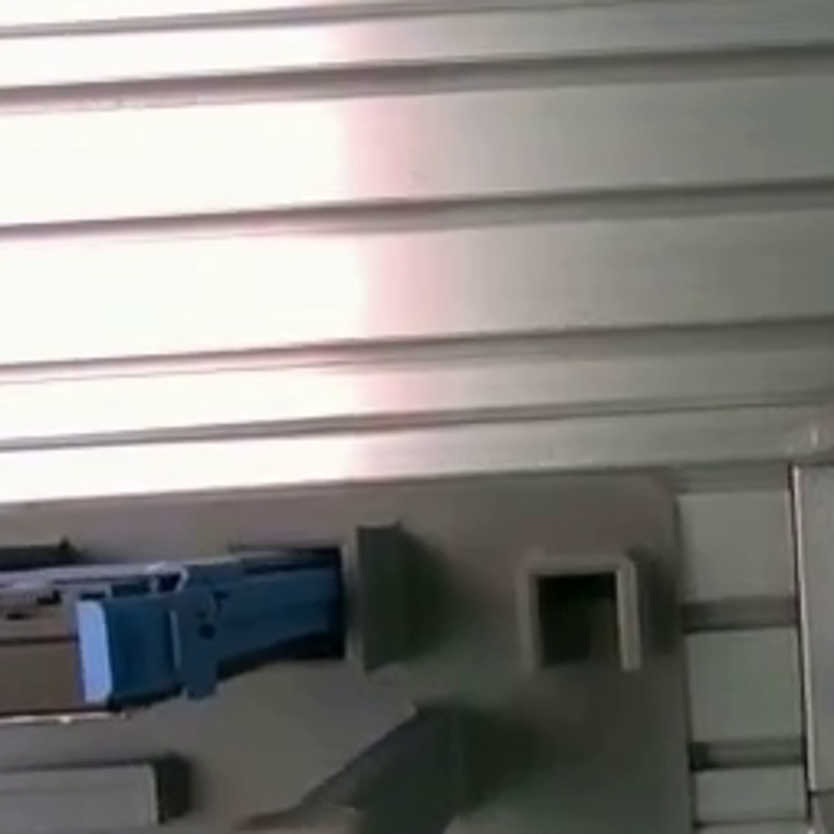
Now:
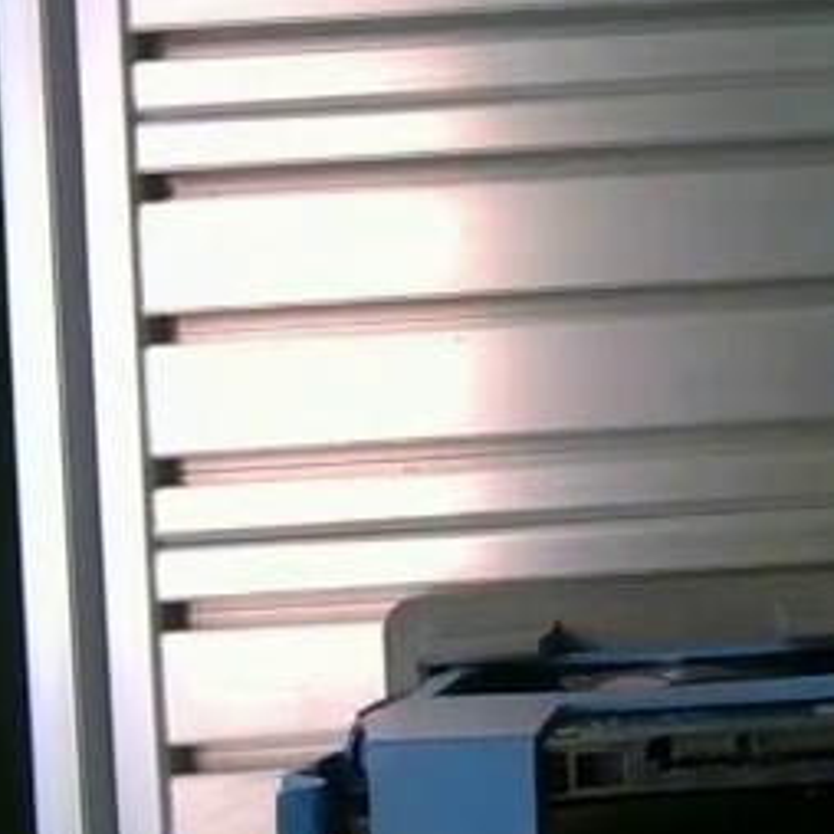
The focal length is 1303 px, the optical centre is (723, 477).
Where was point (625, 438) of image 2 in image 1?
[141, 364]
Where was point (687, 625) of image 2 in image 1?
[191, 544]
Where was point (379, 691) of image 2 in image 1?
out of view
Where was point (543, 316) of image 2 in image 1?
[63, 246]
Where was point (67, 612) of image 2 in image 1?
out of view
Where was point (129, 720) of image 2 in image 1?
out of view
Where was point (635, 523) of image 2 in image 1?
[149, 446]
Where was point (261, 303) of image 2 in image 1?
out of view
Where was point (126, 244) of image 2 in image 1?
out of view
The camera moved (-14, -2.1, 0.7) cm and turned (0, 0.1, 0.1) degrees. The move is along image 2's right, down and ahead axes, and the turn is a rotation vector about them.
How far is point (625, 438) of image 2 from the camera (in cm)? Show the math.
Same point in image 1: (141, 364)
Lens distortion: small
Corrected for the turn = (141, 364) rotated by (0, -0.1, -0.1) degrees = (138, 365)
Parallax in x = 138 - 625 = -487 px
Pixels from centre = 138 - 723 = -585 px
Depth = (focal length * move right - pixels from centre * move ahead) / parallax = (1303 * (-14) - (-585) * 0.7) / (-487) = (-18242 - (-409.5)) / (-487) = -17832.5 / (-487) = 36.6 cm
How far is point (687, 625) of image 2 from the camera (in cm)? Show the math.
Same point in image 1: (191, 544)
Lens distortion: small
Corrected for the turn = (191, 544) rotated by (0, -0.1, -0.1) degrees = (188, 545)
Parallax in x = 188 - 687 = -499 px
Pixels from centre = 188 - 723 = -535 px
Depth = (focal length * move right - pixels from centre * move ahead) / parallax = (1303 * (-14) - (-535) * 0.7) / (-499) = (-18242 - (-374.5)) / (-499) = -17867.5 / (-499) = 35.8 cm
